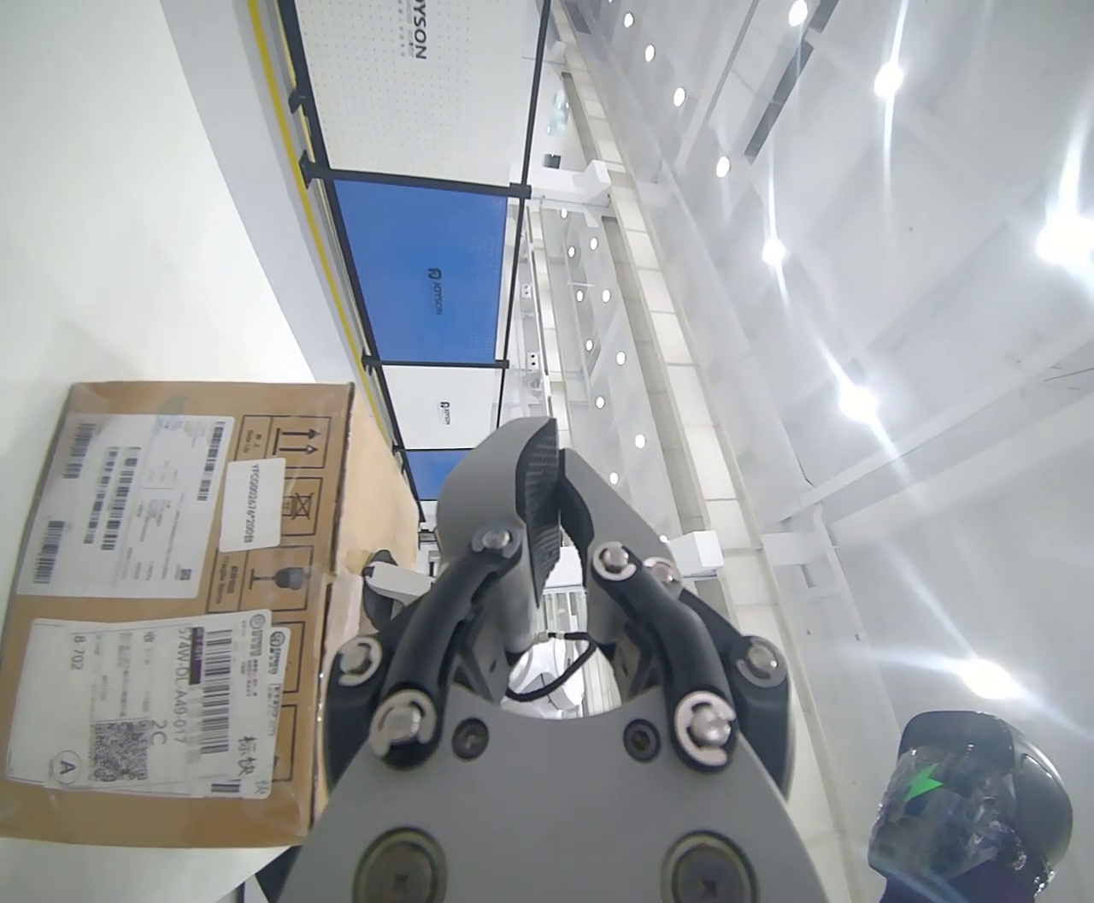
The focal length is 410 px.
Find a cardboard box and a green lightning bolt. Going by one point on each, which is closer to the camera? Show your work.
Cardboard box: at (191, 516), depth ~ 20.3 cm
Green lightning bolt: at (920, 785), depth ~ 40.9 cm
Depths: 20.3 < 40.9
Closer to the camera: cardboard box
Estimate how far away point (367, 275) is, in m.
2.579
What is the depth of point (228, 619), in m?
0.191
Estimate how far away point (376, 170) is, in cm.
204.5
